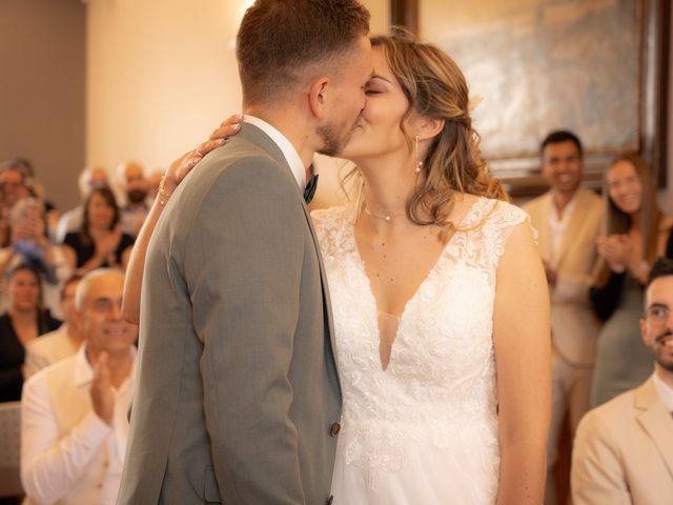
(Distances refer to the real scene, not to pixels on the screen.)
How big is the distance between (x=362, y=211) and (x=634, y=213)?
7.27ft

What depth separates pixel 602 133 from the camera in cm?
489

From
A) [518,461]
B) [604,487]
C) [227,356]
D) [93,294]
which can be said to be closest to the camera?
[227,356]

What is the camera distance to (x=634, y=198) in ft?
13.9

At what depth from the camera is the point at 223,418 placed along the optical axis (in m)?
1.54

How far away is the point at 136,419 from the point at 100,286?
1.90 meters

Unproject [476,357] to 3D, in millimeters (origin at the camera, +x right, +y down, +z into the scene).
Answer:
(323, 241, 2115)

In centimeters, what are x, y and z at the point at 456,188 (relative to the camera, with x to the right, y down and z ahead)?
(31, -17, 240)

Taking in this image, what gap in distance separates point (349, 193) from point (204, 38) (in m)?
6.09

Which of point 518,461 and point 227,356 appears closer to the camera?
point 227,356

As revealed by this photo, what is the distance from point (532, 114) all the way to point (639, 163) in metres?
1.06

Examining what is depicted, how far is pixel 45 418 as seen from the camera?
3143mm

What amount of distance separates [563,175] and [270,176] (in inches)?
132

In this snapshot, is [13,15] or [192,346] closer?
[192,346]

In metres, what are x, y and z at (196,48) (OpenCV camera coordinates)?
(-1.29, -1.87, 8.47)

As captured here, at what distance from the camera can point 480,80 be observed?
18.0 ft

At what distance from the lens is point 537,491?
207 cm

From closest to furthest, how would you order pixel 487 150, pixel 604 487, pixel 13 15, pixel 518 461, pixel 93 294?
pixel 518 461, pixel 604 487, pixel 93 294, pixel 487 150, pixel 13 15

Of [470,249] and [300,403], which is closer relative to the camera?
[300,403]

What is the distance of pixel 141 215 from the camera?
24.0 ft

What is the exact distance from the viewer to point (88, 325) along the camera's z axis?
3348 mm

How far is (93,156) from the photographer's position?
10672mm

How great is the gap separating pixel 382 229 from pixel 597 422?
3.42 ft
